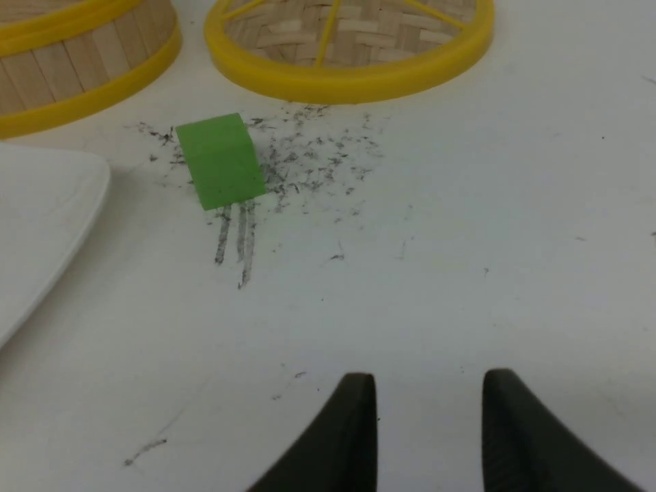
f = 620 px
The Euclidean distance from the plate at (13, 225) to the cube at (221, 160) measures 114 mm.
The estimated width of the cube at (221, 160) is 36 mm.
